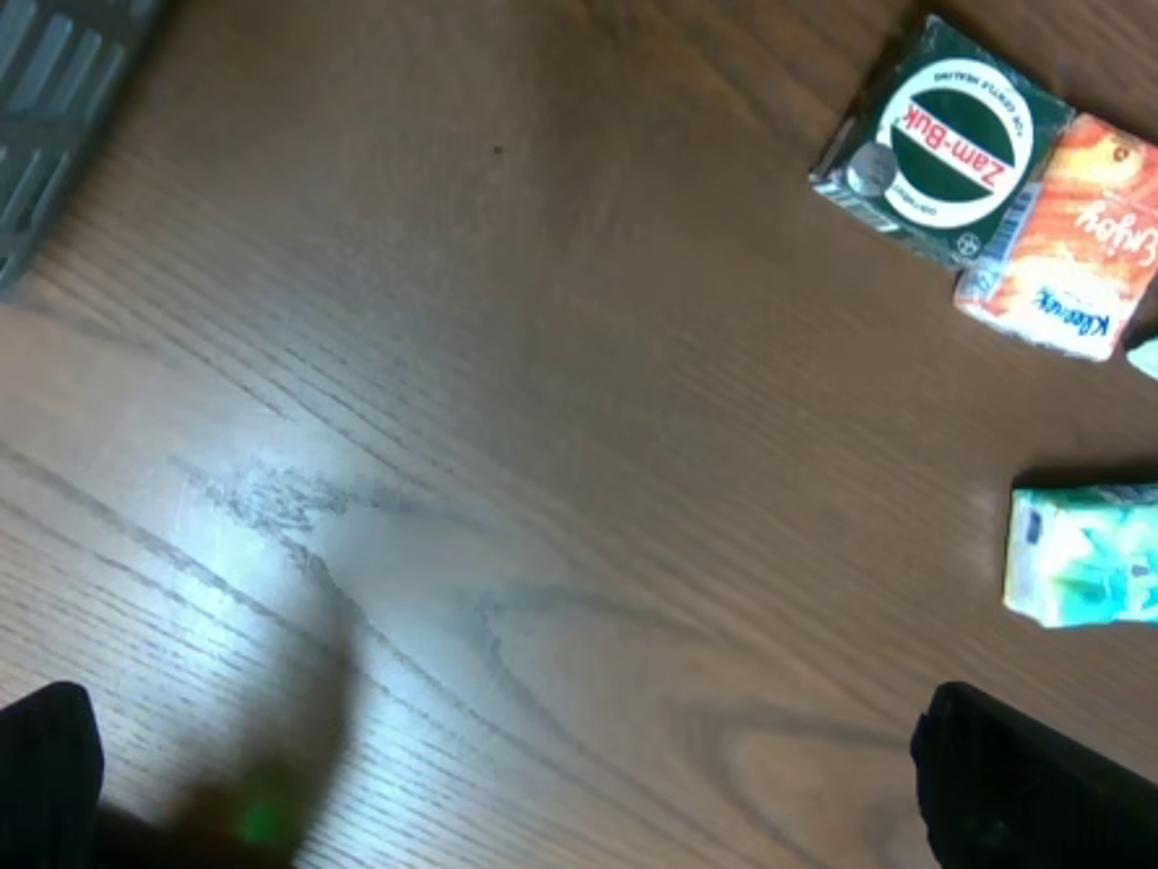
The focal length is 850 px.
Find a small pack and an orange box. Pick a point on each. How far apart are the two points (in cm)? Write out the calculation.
Small pack: pixel (1120, 550), depth ≈ 31.9 cm
Orange box: pixel (1083, 227), depth ≈ 29.0 cm
Difference across the image ≈ 12.1 cm
Depth difference = 31.9 - 29.0 = 2.9 cm
Straight-line distance = √(difference across the image² + depth difference²) = √(12.1² + 2.9²) = 12.4 cm
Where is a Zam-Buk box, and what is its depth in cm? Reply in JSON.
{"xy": [958, 144], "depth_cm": 29.0}
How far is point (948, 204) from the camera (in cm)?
29.4
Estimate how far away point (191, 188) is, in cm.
30.6
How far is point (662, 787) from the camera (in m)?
0.37
